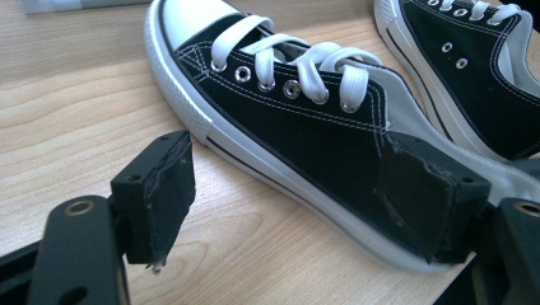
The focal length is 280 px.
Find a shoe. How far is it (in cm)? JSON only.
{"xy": [294, 108], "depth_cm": 15.0}
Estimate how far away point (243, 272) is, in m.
0.151
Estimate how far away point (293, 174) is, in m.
0.162
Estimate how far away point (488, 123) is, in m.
0.211
